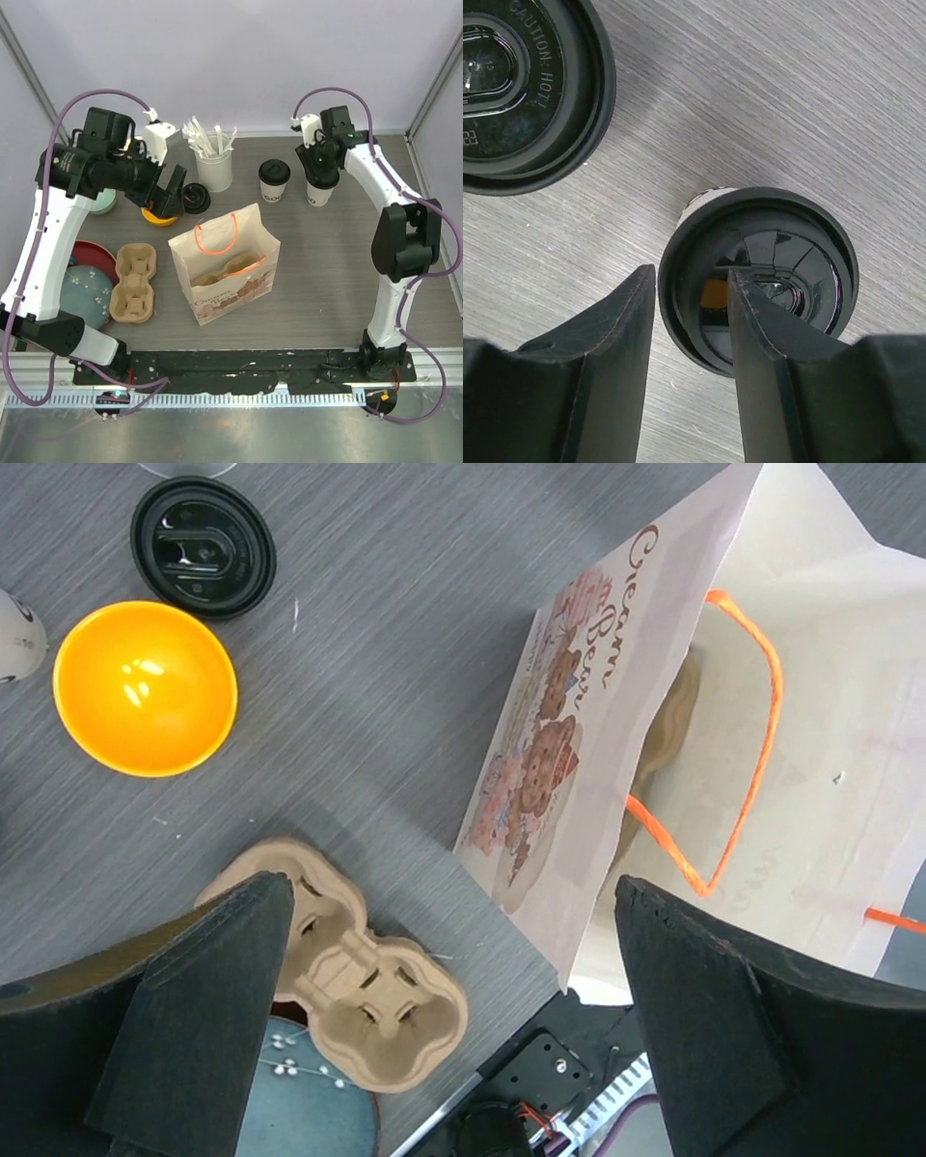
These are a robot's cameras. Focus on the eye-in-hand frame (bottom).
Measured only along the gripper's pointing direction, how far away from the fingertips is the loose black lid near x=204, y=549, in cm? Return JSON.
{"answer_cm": 29.0}
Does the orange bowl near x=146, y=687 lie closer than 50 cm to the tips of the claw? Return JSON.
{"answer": true}
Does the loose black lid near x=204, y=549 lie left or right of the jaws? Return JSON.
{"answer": "left"}
